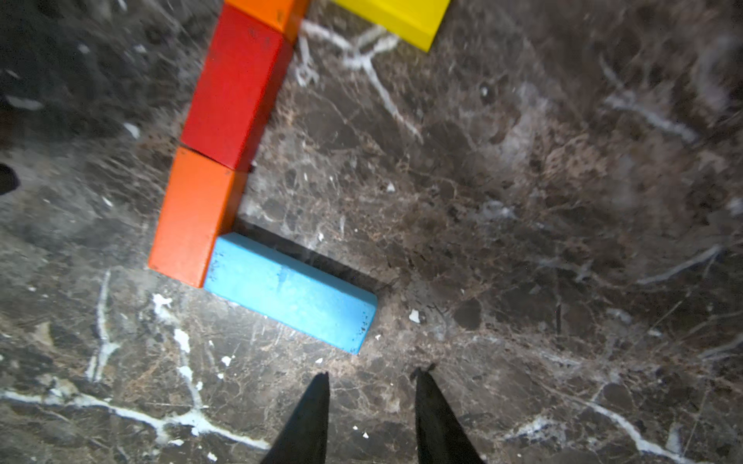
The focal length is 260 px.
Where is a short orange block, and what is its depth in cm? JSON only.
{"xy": [205, 186], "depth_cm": 12.6}
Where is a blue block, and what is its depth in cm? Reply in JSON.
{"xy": [254, 276], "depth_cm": 13.4}
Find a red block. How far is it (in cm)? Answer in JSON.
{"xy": [249, 57], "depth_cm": 11.6}
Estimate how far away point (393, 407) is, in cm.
15.7
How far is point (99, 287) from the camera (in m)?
0.152
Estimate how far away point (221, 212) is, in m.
0.129
